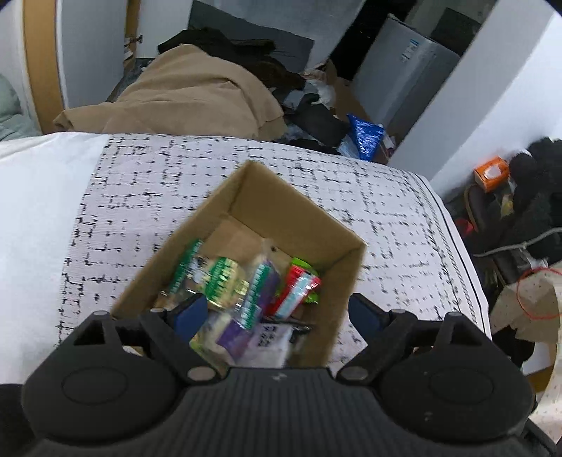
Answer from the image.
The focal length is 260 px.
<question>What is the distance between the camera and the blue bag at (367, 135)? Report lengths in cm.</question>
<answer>~105.0 cm</answer>
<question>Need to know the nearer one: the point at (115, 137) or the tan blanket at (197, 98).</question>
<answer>the point at (115, 137)</answer>
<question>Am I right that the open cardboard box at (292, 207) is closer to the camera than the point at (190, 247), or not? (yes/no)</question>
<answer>no</answer>
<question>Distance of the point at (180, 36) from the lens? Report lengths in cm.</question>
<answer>~108.9 cm</answer>
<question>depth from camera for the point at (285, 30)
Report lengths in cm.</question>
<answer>~134.9 cm</answer>
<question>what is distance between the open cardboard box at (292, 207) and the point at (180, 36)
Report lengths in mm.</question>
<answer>~1473 mm</answer>
